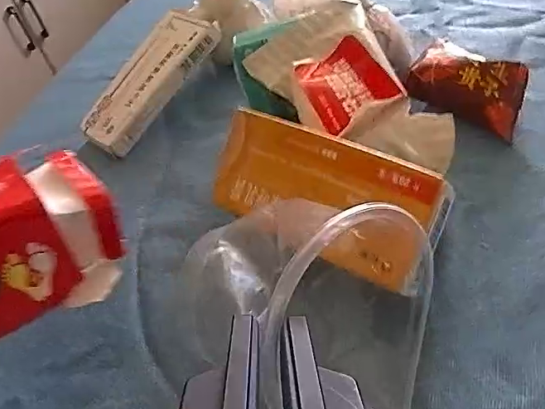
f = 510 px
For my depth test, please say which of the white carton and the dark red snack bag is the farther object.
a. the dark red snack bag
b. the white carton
b
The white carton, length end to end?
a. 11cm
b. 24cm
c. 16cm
a
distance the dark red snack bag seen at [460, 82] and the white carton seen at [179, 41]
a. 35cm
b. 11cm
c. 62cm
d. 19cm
d
